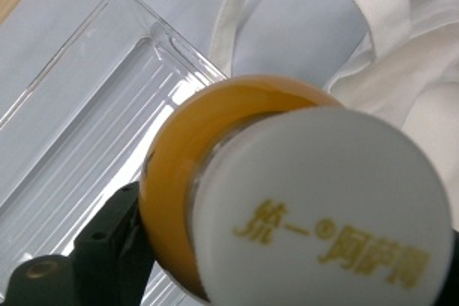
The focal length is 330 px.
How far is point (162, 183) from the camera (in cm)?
7.7
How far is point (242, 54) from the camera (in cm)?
27.3
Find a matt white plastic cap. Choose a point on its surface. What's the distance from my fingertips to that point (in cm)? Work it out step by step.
Where the fingertips would meet: pixel (249, 201), depth ≈ 11.4 cm
Matt white plastic cap: pixel (321, 222), depth ≈ 5.0 cm
Forward = object depth - fingertip depth = 5.0 - 11.4 = -6.4 cm
Right of the fingertips ≈ 0.6 cm
Down from the fingertips ≈ -0.1 cm
Straight-line distance = √(forward² + right² + down²) = √((-6.4)² + 0.6² + (-0.1)²) = 6.4 cm
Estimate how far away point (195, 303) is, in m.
0.297
